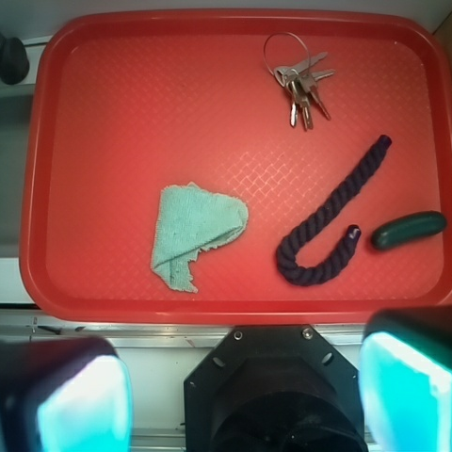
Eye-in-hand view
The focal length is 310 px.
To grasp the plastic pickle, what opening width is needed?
Somewhere near 0.024 m.
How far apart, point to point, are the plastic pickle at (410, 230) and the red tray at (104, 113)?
Approximately 0.320 m.
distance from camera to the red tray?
Somewhere near 0.307 m.
